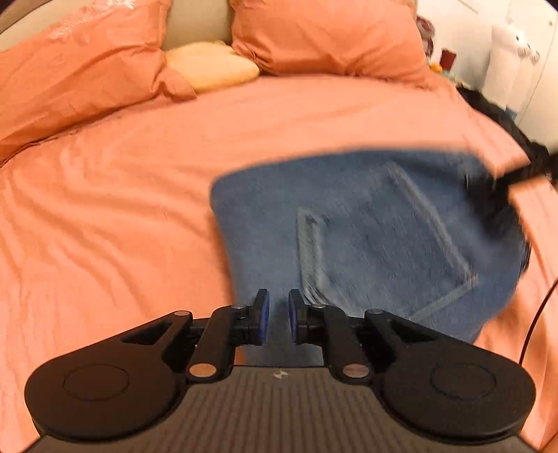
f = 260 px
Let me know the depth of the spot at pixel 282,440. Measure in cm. Roughly 3.9 cm.
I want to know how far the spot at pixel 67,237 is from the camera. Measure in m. 0.249 m, roughly.
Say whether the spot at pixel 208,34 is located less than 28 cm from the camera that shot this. no
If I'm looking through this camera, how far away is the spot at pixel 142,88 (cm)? Roughly 42.9 cm.
